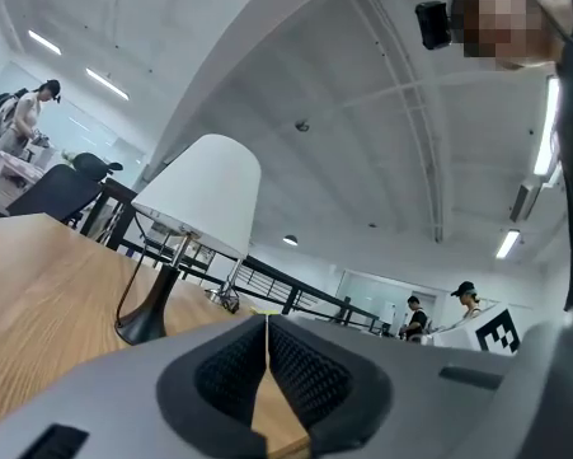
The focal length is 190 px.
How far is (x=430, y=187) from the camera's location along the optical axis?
3.140 meters

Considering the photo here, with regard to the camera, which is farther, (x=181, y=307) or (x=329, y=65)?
(x=329, y=65)

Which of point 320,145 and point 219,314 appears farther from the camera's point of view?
point 320,145

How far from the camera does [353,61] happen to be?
1.823 m

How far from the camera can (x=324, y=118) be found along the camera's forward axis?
286.4 centimetres

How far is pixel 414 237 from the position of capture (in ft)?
16.565

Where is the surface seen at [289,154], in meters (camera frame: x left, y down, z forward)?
(-0.079, -1.656, 4.087)

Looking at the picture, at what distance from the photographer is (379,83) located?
6.377ft

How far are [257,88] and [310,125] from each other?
1101mm

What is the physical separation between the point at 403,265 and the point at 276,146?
4.508 m

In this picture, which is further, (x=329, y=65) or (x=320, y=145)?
(x=320, y=145)

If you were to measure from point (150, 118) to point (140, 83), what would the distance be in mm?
1133

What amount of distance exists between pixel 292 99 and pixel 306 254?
445.2cm

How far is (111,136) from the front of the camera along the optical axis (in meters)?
3.635

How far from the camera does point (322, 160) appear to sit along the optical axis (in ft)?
12.712

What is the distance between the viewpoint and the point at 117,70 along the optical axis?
2.762 metres

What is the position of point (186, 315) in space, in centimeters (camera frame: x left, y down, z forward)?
(26.6, 23.9, 45.4)

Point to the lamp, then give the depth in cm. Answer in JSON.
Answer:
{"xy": [202, 197], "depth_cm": 24.4}
